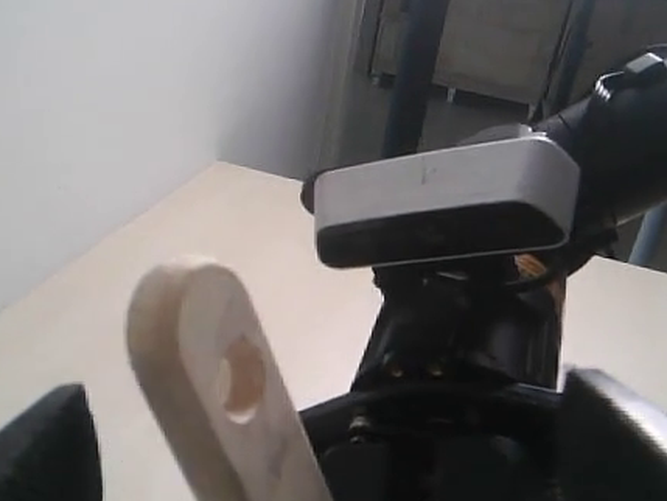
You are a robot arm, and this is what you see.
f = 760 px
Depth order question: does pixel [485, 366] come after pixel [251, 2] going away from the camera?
No.
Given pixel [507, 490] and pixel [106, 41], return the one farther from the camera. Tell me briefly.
Pixel [106, 41], I'd say.
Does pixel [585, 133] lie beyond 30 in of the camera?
No.
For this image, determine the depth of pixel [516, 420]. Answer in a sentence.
It's roughly 7.4 in from the lens.
